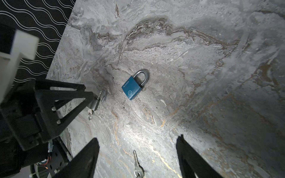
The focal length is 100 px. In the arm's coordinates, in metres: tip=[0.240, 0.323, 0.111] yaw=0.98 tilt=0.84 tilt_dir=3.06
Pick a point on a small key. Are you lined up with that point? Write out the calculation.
Small key: at (90, 114)
Going straight down, the gripper lands at: (162, 128)
Gap right in the image ≈ -0.197 m
Gap up in the image ≈ 0.022 m
Image right, in the arm's axes = (cos(yaw), sin(yaw)) = (cos(0.98), sin(0.98)) = (0.557, 0.830)
Image up, in the arm's axes = (-sin(yaw), cos(yaw)) = (-0.830, 0.557)
Move = gap right * image right + gap up * image up = -0.197 * (0.557, 0.830) + 0.022 * (-0.830, 0.557) = (-0.128, -0.151) m
Goal = tip + move = (0.240, 0.323) + (-0.128, -0.151) = (0.112, 0.172) m
Distance to move = sqrt((-0.128)^2 + (-0.151)^2) = 0.198 m
Lined up (within 0.02 m)? 0.198 >= 0.02, so no
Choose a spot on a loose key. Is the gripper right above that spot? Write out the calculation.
Loose key: at (137, 166)
Going straight down, the gripper lands at: (162, 128)
Gap right in the image ≈ -0.053 m
Gap up in the image ≈ -0.067 m
Image right, in the arm's axes = (cos(yaw), sin(yaw)) = (cos(0.98), sin(0.98)) = (0.557, 0.830)
Image up, in the arm's axes = (-sin(yaw), cos(yaw)) = (-0.830, 0.557)
Move = gap right * image right + gap up * image up = -0.053 * (0.557, 0.830) + (-0.067) * (-0.830, 0.557) = (0.026, -0.081) m
Goal = tip + move = (0.240, 0.323) + (0.026, -0.081) = (0.266, 0.242) m
Distance to move = sqrt(0.026^2 + (-0.081)^2) = 0.085 m
Lined up (within 0.02 m)? 0.085 >= 0.02, so no
